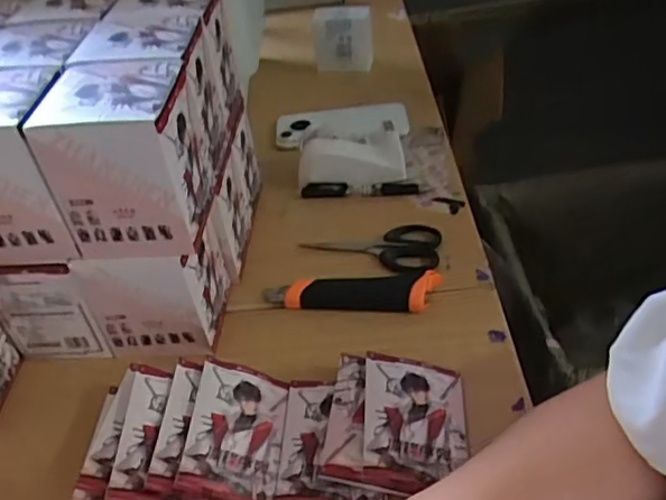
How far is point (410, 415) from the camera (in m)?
0.44
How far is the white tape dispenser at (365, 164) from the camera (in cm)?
66.9
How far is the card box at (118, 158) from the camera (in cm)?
45.3
